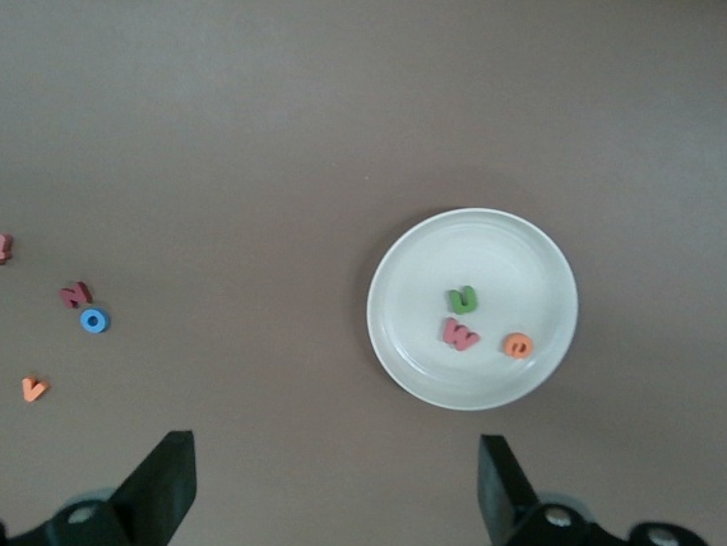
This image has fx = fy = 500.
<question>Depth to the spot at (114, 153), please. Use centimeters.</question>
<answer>47.3cm</answer>
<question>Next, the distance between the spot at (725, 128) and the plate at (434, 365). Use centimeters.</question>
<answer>35.1cm</answer>
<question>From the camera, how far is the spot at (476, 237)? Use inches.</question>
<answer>18.4in</answer>
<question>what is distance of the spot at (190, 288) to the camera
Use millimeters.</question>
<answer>498mm</answer>
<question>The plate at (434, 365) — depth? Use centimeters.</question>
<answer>49.7cm</answer>
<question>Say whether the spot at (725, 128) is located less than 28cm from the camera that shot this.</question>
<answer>no</answer>
